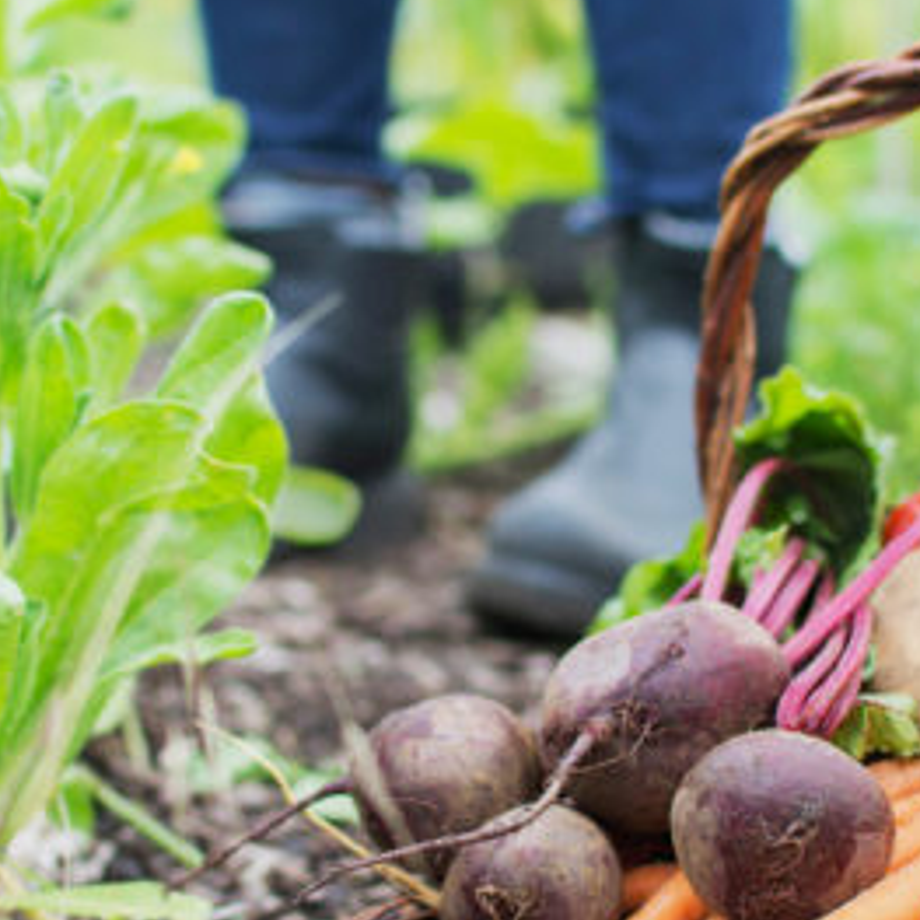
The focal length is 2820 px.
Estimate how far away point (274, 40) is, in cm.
165.7
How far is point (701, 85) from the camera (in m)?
1.526
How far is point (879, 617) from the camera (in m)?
1.115
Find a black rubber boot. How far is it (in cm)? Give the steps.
Position in the image: (624, 446)
Edges: (529, 627), (711, 225)
Apparent size = √((711 - 529)² + (627 - 225)²) = 441 px
Real size ≈ 24.1 cm
Distance = focal length × real size / apparent size = 2820 × 24.1 / 441 = 154.1 cm
